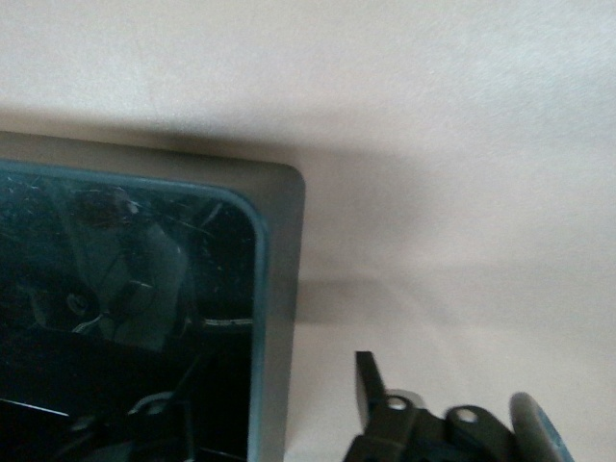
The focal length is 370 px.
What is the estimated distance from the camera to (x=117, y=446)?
103mm

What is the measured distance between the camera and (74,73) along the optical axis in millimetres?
199

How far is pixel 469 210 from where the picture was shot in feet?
0.62

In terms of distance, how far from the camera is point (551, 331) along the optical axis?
7.91 inches

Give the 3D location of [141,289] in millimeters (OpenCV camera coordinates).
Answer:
(-98, 33, 215)

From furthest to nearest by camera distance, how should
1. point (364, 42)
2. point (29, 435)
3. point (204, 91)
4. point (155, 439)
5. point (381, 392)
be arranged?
1. point (29, 435)
2. point (204, 91)
3. point (364, 42)
4. point (381, 392)
5. point (155, 439)

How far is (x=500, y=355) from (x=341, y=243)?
112mm

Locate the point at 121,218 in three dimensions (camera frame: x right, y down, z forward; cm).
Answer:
(-10.3, -0.7, 20.2)

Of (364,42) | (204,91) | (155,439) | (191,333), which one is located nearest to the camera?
(155,439)

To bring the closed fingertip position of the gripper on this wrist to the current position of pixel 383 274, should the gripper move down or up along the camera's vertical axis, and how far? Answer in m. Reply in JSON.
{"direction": "up", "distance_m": 0.036}

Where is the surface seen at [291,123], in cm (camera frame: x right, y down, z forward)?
(-1.0, -5.6, 19.0)

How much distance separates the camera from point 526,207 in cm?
18.3

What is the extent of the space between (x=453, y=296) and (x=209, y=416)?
13.8cm

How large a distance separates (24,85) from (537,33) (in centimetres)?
26.1

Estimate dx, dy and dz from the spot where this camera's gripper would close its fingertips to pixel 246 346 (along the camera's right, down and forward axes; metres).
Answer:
(-0.026, 0.006, 0.050)

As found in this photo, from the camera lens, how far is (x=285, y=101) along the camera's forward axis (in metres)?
0.19

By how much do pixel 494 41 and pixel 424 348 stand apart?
0.16 meters

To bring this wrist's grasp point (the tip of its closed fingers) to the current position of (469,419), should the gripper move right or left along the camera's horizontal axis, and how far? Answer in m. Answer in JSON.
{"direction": "right", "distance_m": 0.055}

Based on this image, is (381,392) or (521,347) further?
(521,347)

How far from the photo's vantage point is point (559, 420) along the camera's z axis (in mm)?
216

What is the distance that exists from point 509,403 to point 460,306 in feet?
0.23

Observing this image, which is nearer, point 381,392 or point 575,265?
point 381,392

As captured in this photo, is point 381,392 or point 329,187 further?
point 329,187

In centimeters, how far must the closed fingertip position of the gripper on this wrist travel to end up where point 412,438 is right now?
7.4

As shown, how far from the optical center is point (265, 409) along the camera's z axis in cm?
13.3

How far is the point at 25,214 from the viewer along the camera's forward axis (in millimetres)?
210

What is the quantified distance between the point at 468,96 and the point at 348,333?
144 mm
